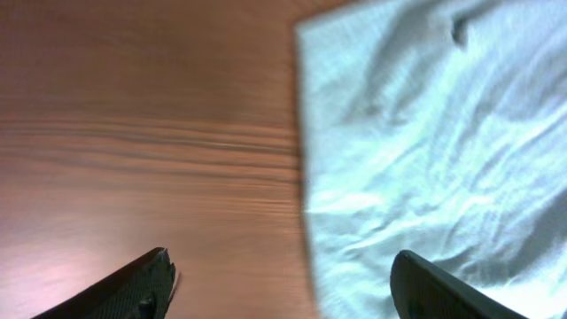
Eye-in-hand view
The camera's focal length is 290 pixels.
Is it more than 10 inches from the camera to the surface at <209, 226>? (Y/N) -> N
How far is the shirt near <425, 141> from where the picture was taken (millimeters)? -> 193 millimeters
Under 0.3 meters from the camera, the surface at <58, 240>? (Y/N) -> Y
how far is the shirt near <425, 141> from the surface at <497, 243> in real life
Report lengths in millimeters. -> 87 millimeters
